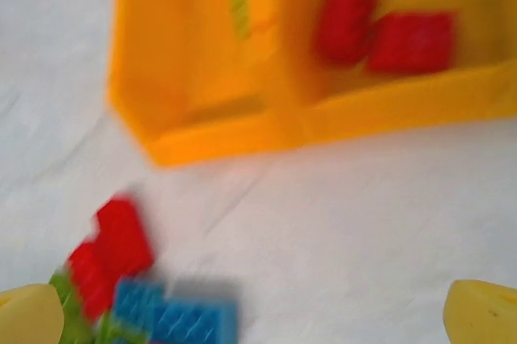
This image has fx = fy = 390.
If you widened the canvas to add room next to the small red studded plastic brick at pixel [342, 38] on the side away from the blue brick at pixel [194, 326], which edge would you extend, right or left?
right
Should I tell a person facing the camera to turn to their left from the blue brick at pixel [194, 326] to find the red block at pixel [412, 43]?
yes
Cropping away the lower part of the picture bit by bit, which of the small red studded plastic brick at pixel [342, 38] or the blue brick at pixel [194, 326] is the last to remain?
the small red studded plastic brick
If you kept only the pixel columns with index below width / 2, would the small red studded plastic brick at pixel [342, 38] still be visible?
no
